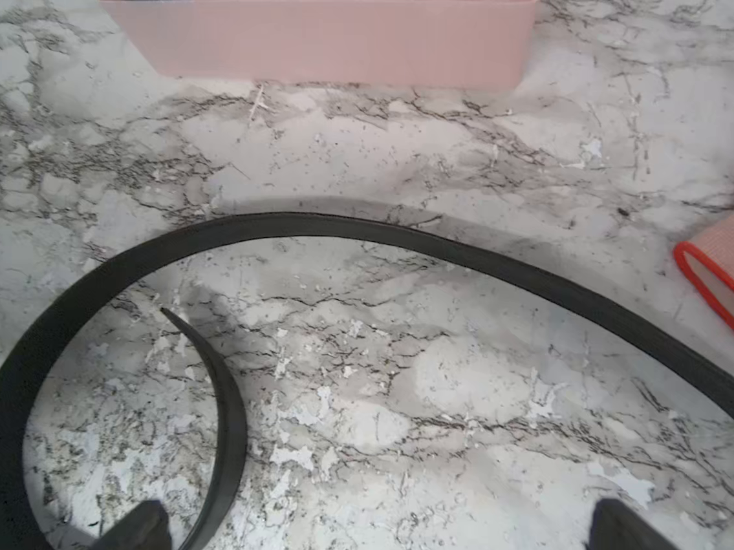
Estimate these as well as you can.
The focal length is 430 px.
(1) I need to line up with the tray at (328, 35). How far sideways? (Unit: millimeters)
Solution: 28 mm left.
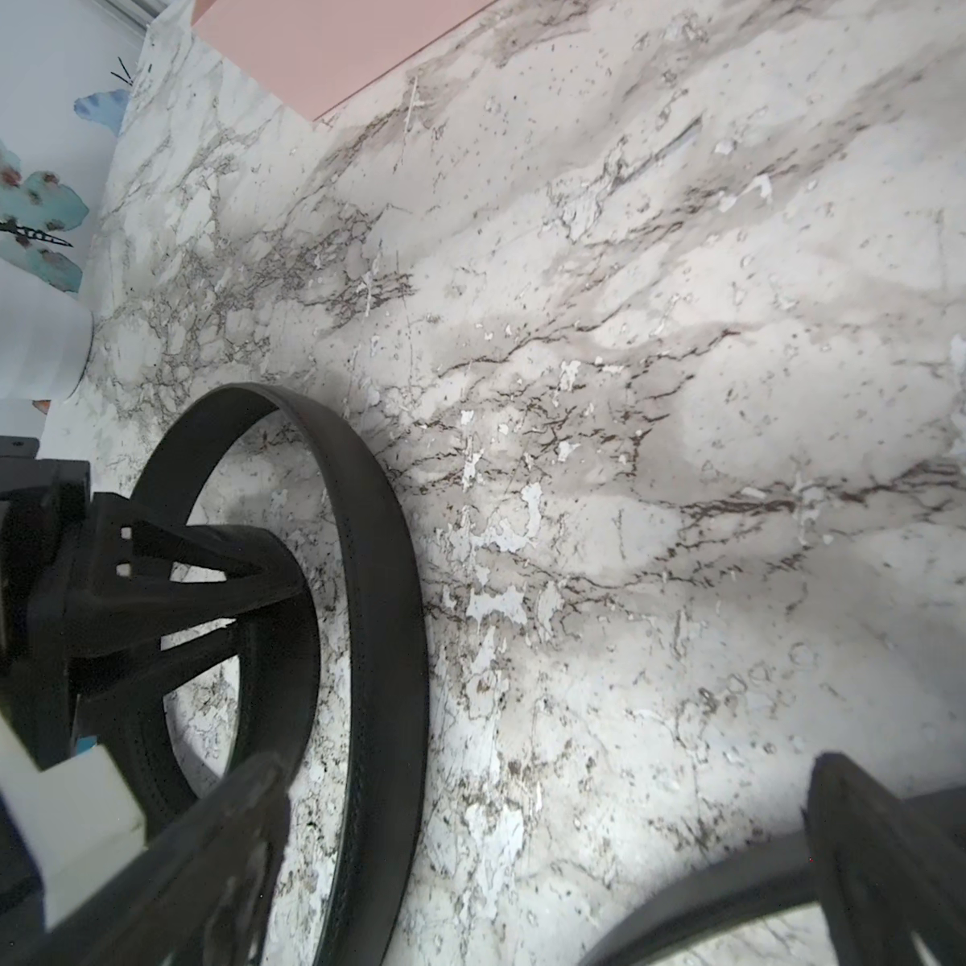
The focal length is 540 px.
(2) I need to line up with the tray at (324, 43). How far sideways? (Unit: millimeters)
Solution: 109 mm left.
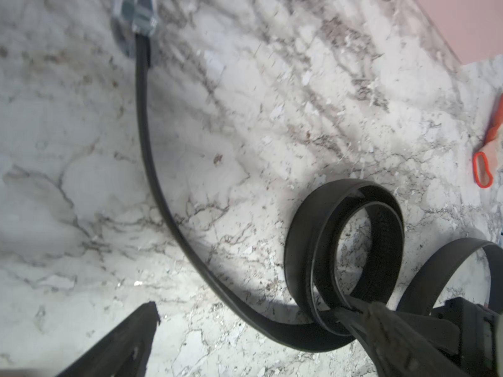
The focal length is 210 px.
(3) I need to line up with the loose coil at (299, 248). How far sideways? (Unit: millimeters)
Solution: 33 mm right.
